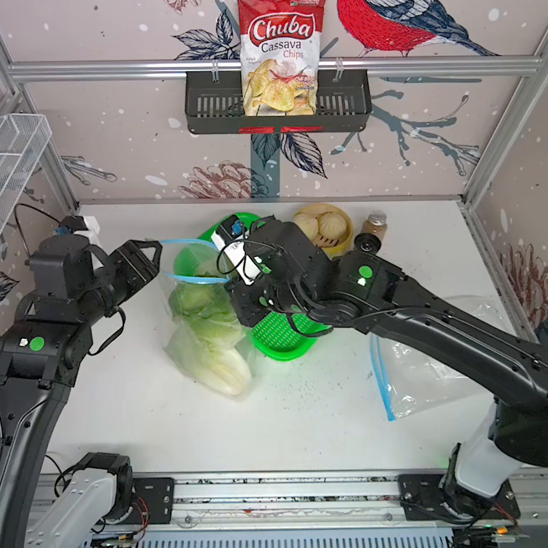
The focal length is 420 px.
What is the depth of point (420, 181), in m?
1.245
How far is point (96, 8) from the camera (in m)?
0.880
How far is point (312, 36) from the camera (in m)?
0.867
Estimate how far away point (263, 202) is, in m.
1.267
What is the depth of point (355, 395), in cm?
86.9
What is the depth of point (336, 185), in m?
1.254
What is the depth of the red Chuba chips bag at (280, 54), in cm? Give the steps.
Edge pixels: (239, 54), (320, 54)
True size ~ 16.9 cm
Size in pixels = 320 - 239 = 81 px
Distance = focal length * true size / size in pixels = 420 * 16.9 / 81 = 87.6 cm
